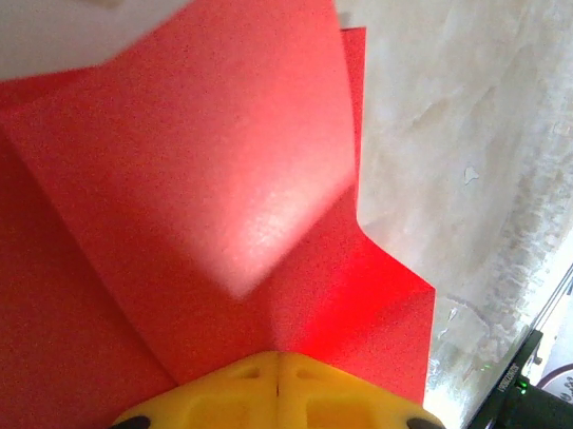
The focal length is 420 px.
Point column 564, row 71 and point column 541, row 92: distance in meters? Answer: roughly 0.032m
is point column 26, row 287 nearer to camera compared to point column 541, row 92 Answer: yes
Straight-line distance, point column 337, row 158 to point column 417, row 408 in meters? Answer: roughly 0.048m
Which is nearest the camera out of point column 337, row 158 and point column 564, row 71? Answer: point column 337, row 158
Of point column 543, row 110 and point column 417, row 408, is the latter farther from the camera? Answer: no
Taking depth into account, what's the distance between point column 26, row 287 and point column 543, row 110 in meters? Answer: roughly 0.225m
